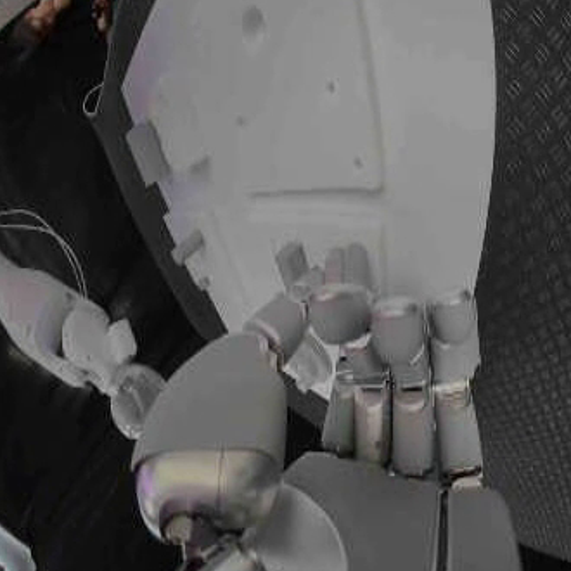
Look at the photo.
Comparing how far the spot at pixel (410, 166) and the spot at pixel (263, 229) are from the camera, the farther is the spot at pixel (263, 229).
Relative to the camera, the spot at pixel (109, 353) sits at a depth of 31.2 cm.
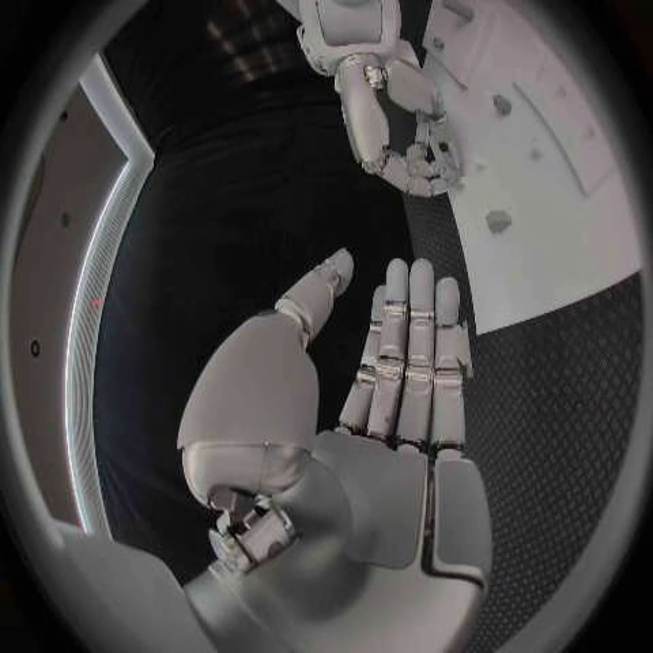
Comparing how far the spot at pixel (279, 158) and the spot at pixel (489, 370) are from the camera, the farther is the spot at pixel (279, 158).
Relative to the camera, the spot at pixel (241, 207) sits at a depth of 74.7 cm.
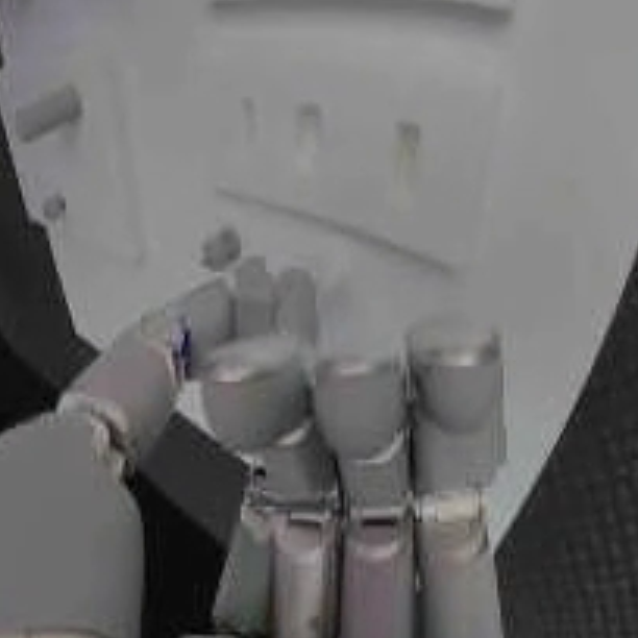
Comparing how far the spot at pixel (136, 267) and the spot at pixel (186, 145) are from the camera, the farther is the spot at pixel (136, 267).
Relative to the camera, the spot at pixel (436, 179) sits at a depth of 13.7 cm.
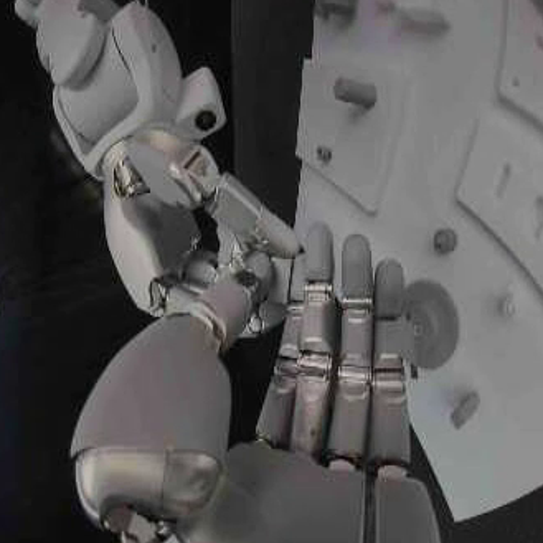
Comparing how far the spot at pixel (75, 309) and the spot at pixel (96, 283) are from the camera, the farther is the spot at pixel (96, 283).
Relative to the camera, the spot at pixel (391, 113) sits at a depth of 15.2 cm.
